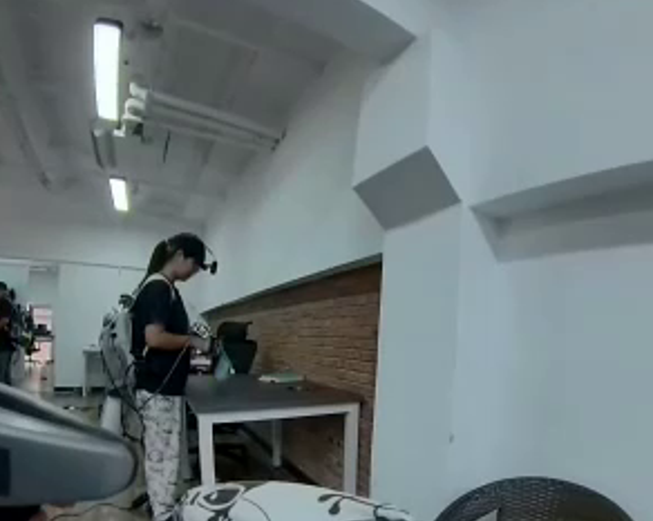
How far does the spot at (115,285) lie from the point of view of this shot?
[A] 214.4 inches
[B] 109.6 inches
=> A
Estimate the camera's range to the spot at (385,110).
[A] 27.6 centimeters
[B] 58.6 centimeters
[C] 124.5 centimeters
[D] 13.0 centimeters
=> C
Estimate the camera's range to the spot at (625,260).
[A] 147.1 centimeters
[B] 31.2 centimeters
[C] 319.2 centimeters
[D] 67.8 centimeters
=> D
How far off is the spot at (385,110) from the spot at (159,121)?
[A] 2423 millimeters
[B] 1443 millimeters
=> A
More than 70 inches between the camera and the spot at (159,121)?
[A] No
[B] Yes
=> B
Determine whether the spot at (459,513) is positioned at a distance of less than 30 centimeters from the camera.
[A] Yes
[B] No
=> B
